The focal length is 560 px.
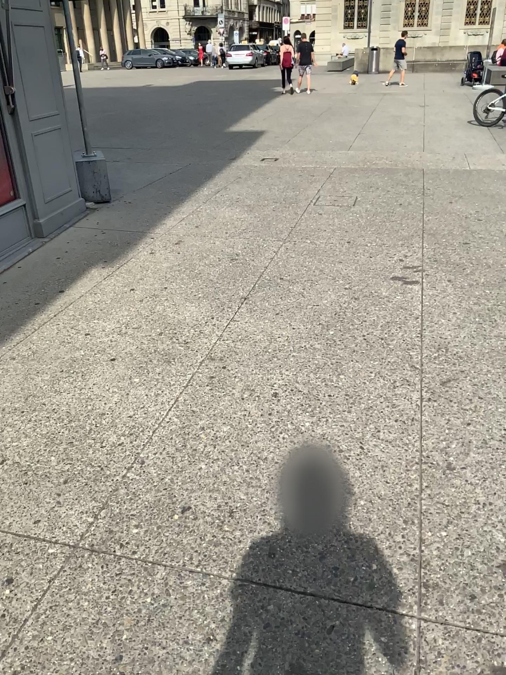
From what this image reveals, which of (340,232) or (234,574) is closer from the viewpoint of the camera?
(234,574)

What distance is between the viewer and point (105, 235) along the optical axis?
16.3ft

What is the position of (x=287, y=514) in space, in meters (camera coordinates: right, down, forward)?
(0.13, 0.66, 2.01)

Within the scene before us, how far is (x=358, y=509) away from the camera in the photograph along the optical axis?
2012mm

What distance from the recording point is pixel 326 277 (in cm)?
395

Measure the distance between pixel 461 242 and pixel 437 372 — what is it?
6.63ft

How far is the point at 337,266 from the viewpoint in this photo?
4117mm

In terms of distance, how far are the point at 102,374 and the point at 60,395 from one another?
9.8 inches

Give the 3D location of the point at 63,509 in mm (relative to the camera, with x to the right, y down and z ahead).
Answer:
(-692, 656, 2057)

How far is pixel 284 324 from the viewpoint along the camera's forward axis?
3342 millimetres

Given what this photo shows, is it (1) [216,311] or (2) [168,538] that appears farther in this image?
(1) [216,311]

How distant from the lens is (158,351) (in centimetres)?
311

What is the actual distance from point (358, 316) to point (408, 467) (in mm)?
1343

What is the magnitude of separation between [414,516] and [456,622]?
40cm

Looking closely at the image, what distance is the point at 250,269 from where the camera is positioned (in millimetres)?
4133

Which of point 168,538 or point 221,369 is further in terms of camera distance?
point 221,369

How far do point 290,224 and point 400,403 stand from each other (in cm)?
273

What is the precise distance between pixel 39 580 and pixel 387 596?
1.09m

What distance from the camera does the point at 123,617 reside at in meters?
1.66

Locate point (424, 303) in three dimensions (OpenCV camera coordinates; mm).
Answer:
(1085, -169, 3525)

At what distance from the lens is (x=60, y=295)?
3.86 meters

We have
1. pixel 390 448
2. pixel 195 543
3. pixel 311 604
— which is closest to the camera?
pixel 311 604

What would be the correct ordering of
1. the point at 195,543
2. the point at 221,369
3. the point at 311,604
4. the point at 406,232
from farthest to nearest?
the point at 406,232 → the point at 221,369 → the point at 195,543 → the point at 311,604
